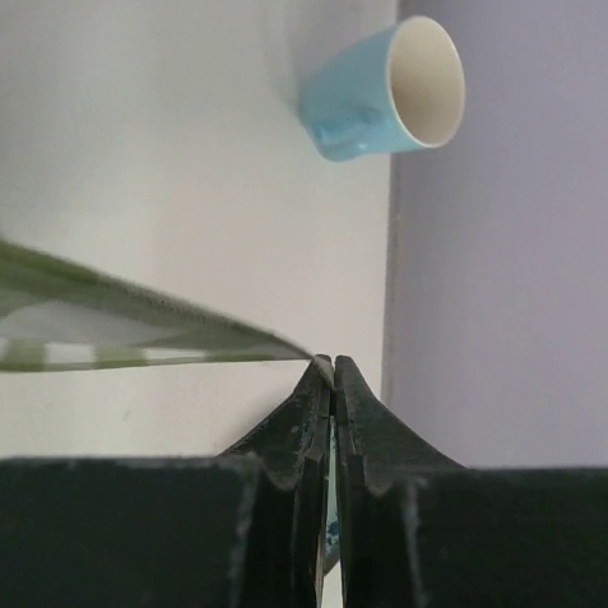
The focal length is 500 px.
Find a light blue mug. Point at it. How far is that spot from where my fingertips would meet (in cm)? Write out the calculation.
Where the fingertips would meet: at (331, 362), depth ≈ 14.9 cm
Light blue mug: at (389, 96), depth ≈ 30.5 cm
Forward = object depth - fingertip depth = 30.5 - 14.9 = 15.6 cm
Right of the fingertips ≈ 3.3 cm
Down from the fingertips ≈ -14.5 cm
Straight-line distance = sqrt(forward^2 + right^2 + down^2) = sqrt(15.6^2 + 3.3^2 + (-14.5)^2) = 21.6 cm
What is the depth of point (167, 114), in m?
0.32
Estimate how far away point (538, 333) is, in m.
0.42
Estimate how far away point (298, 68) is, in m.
0.38
